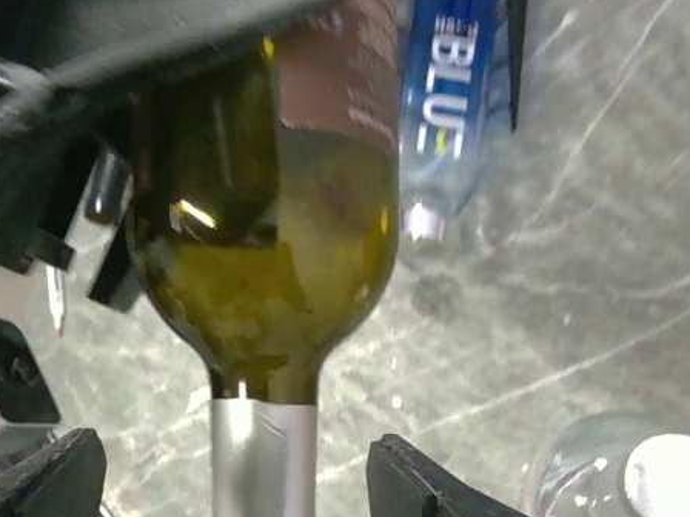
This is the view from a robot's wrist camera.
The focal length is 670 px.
[request] If the dark green wine bottle at (265,200) rolls and bumps the small bottle at (632,486), does the small bottle at (632,486) get pushed left or right as the camera sees it?
[reply] right
[request] Numbering the items starting from the image's left edge, which gets number 1, the dark green wine bottle at (265,200) or the small bottle at (632,486)?
[reply] the dark green wine bottle
[request] If you crop this photo from the top edge downward, is the small bottle at (632,486) the last of the two to be cut away, compared with the dark green wine bottle at (265,200)?
[reply] yes
[request] In a NumPy image array indexed as img[row, col] with row 0 at the top, is the row index of the dark green wine bottle at (265,200) smaller than that of the small bottle at (632,486)?
[reply] yes
